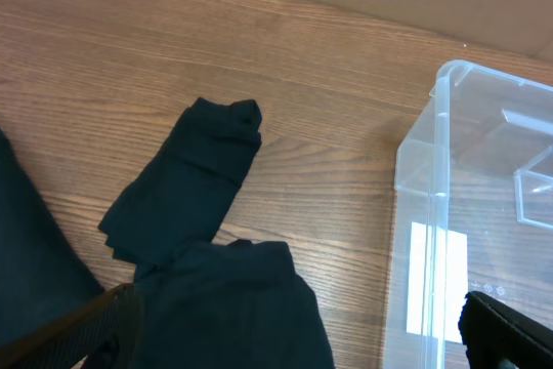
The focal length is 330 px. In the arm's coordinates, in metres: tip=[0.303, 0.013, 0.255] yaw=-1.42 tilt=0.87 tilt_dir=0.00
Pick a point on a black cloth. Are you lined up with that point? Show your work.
Black cloth: at (34, 282)
Going straight down, the gripper lands at: (254, 319)
Gap right in the picture: about -0.184 m
Gap up in the picture: about 0.026 m
Picture right, in the arm's axes = (cos(yaw), sin(yaw)) = (cos(-1.42), sin(-1.42)) = (0.150, -0.989)
Picture up, in the arm's axes = (-sin(yaw), cos(yaw)) = (0.989, 0.150)
Move = gap right * picture right + gap up * picture up = -0.184 * (0.150, -0.989) + 0.026 * (0.989, 0.150) = (-0.002, 0.186) m
New position = tip + move = (0.303, 0.013) + (-0.002, 0.186) = (0.301, 0.199) m
Distance to move = sqrt((-0.002)^2 + 0.186^2) = 0.186 m
Lined up (within 0.02 m)? 0.186 >= 0.02, so no
